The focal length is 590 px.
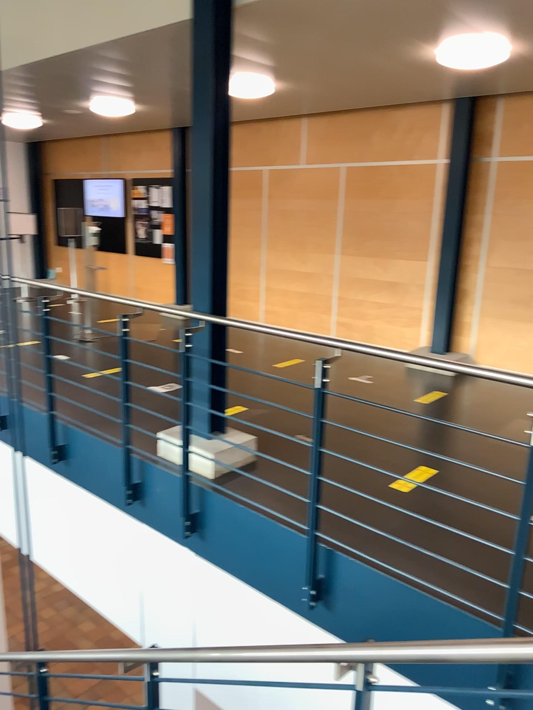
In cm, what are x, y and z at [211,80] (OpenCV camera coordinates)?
(-30, -148, 326)

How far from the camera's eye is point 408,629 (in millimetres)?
2498

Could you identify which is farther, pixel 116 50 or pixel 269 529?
pixel 116 50

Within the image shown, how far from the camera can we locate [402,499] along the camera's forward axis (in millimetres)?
3111

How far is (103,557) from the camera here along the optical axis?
13.6 feet

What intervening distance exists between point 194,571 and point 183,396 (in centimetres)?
106

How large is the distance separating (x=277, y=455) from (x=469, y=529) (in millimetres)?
1246

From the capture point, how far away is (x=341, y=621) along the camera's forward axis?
2.73 metres

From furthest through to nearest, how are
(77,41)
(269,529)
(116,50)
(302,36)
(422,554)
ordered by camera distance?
1. (116,50)
2. (77,41)
3. (302,36)
4. (269,529)
5. (422,554)

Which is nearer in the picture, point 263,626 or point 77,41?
point 263,626

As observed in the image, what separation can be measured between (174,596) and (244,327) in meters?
1.81

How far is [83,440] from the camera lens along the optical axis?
159 inches

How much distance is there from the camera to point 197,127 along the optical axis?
3371 millimetres

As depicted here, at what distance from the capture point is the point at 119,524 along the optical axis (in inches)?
155

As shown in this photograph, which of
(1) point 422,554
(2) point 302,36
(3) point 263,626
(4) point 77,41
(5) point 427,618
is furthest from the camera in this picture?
(4) point 77,41

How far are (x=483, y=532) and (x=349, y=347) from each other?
1114mm

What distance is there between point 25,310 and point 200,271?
1.10m

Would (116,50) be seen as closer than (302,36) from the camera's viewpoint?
No

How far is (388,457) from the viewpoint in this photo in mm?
3848

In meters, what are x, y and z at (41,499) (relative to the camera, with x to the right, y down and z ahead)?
(-1.69, 1.15, 4.45)

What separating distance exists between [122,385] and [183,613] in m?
1.44

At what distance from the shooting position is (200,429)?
3.44m

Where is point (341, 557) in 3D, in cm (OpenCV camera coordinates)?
(35, 97, 272)
